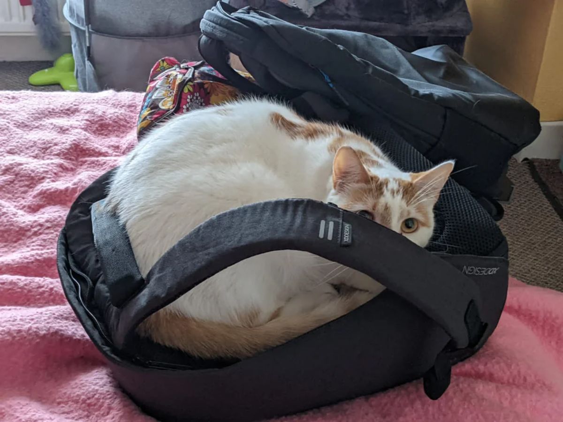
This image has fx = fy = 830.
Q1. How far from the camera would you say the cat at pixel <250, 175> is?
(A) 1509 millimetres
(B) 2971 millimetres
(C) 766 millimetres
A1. C

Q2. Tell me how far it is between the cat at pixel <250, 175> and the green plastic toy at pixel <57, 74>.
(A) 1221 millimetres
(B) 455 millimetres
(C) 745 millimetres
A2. A

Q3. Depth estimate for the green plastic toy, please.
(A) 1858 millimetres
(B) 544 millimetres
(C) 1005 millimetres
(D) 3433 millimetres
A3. A

